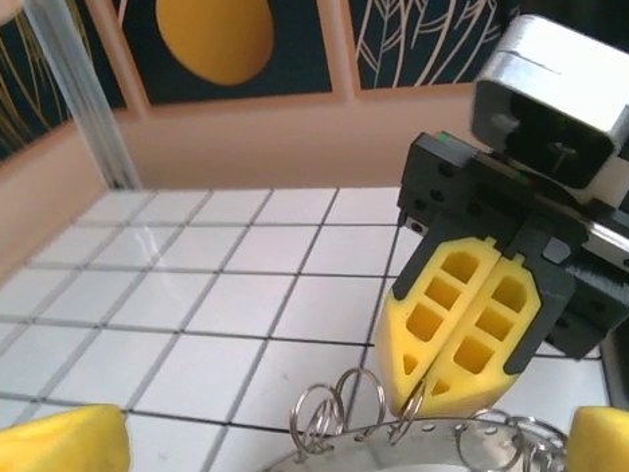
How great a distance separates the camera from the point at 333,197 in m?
0.73

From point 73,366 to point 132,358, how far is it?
6.3cm

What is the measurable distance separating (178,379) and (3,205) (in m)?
0.43

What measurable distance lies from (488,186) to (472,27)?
0.55 metres

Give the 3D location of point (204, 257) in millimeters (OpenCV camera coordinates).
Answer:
(-135, 27, 666)

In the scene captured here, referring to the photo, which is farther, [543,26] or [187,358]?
[187,358]

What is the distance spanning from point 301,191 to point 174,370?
0.33 metres

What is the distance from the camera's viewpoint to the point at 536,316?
17.0cm

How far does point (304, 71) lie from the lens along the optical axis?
0.76 metres

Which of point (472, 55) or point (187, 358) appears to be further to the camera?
point (472, 55)

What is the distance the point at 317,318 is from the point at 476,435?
0.37 meters

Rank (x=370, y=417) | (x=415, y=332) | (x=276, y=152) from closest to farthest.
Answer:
1. (x=415, y=332)
2. (x=370, y=417)
3. (x=276, y=152)

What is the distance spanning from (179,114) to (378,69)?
0.33m

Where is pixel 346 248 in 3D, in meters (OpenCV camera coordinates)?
(0.038, 0.014, 0.626)

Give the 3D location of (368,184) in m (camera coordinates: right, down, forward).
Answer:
(0.084, -0.078, 0.816)

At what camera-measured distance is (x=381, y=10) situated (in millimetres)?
680

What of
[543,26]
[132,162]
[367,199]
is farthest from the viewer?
[132,162]

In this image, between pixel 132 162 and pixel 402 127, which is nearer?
pixel 402 127

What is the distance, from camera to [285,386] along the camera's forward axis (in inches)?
18.53

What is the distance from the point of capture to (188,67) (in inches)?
31.76

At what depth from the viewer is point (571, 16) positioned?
0.659 ft

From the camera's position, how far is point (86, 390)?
0.51 meters

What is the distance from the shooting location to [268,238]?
0.68 meters
